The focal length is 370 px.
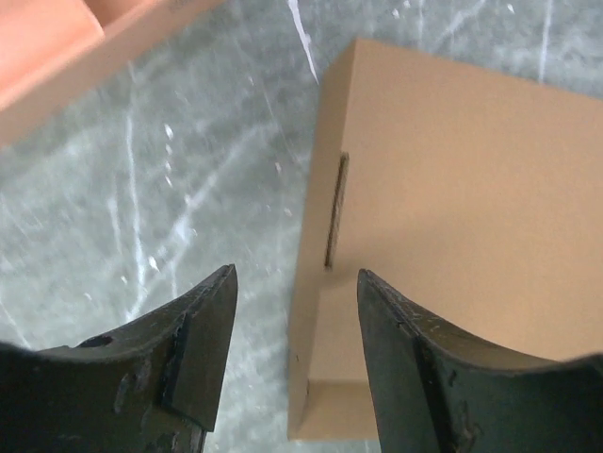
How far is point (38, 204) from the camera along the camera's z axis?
0.215 m

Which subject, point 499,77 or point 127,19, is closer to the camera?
point 127,19

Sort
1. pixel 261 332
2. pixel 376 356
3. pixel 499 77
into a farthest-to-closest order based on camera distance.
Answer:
pixel 261 332
pixel 499 77
pixel 376 356

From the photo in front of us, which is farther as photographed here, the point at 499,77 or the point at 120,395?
the point at 499,77

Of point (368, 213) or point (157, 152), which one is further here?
point (157, 152)

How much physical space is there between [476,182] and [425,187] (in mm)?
32

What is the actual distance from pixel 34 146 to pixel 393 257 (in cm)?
21.4

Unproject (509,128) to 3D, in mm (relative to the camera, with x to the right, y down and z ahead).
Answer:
(118, -56, 206)

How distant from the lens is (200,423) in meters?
0.102

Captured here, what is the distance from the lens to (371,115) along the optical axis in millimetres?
191

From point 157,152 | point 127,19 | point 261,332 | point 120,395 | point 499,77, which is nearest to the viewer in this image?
point 120,395

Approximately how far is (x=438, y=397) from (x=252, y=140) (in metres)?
0.198

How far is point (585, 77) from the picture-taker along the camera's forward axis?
0.950ft

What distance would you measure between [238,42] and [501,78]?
157mm

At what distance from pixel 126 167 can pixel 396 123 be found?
0.160m

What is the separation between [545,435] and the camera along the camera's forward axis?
0.138 ft

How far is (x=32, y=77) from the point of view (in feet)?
0.568

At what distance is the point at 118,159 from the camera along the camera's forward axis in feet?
0.727

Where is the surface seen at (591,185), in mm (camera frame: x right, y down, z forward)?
(177, -27, 222)

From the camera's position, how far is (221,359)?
124 millimetres

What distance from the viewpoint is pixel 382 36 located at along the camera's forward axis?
25.1 cm

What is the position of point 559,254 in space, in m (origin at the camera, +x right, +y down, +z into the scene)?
(0.157, 0.015, 0.222)

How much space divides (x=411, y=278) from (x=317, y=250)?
2.12 inches
